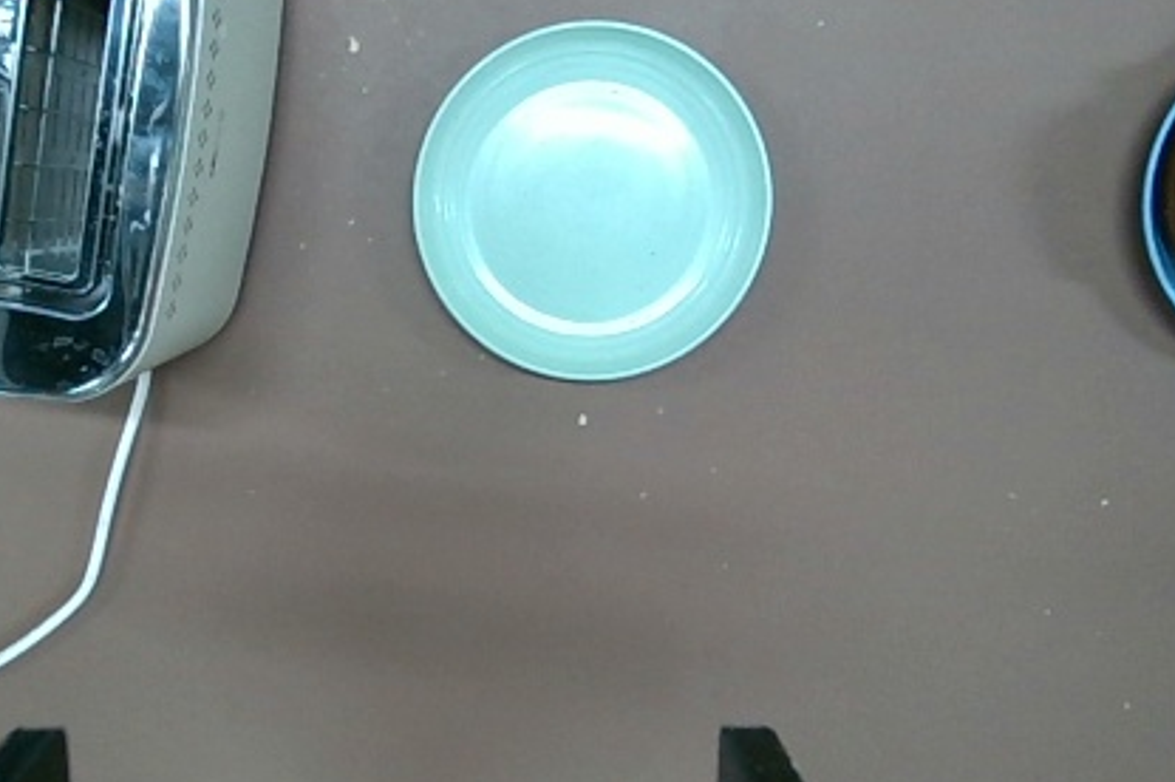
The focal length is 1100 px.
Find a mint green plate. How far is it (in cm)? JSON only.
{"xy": [593, 179], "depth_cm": 62.5}
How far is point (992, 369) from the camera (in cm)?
63.9
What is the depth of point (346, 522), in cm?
66.3
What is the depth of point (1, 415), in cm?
66.1
